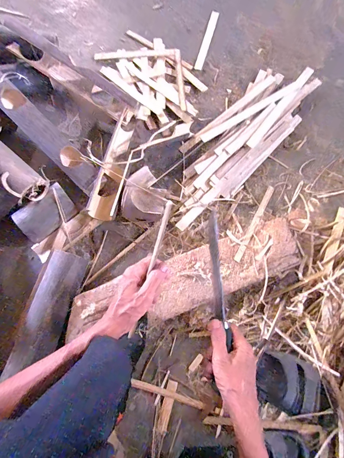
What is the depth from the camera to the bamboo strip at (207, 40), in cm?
82.9
